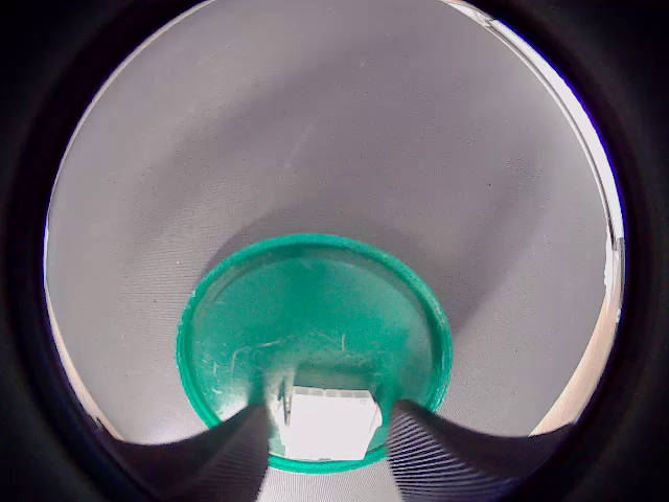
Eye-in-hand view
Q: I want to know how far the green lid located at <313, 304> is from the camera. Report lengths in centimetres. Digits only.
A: 7.7
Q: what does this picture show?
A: a wide-angle view of a white blocky object between two dark gripper fingers, over a round green dish or lid on a grey surface.
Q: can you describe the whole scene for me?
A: a round green dish or lid with some scuffs sits on a plain grey surface, seen through a fisheye lens with black around the edges. two dark, ridged gripper fingers reach in from the bottom, with a white blocky object between them.
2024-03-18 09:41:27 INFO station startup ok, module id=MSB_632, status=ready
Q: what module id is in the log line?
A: MSB_632
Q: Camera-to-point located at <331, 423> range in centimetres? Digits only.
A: 6.5
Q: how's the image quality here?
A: a bit soft, with dark corners
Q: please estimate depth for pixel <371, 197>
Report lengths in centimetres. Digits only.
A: 7.9
